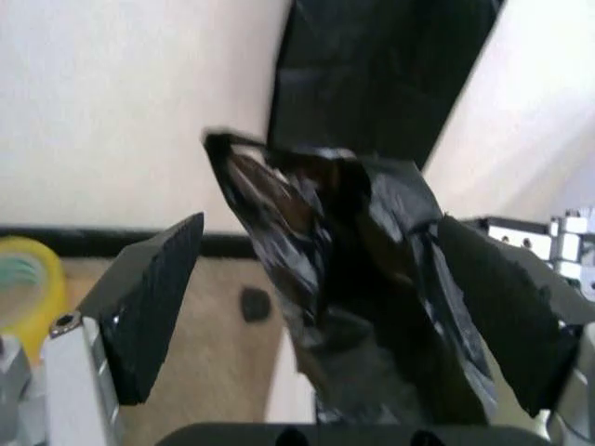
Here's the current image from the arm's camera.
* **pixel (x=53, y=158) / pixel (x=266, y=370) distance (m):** 0.390
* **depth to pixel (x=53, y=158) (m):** 0.408
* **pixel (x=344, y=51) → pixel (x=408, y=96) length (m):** 0.121
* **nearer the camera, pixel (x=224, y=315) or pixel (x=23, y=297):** pixel (x=23, y=297)
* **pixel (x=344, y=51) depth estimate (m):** 0.413
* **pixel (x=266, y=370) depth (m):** 0.502
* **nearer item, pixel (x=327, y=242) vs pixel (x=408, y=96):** pixel (x=327, y=242)
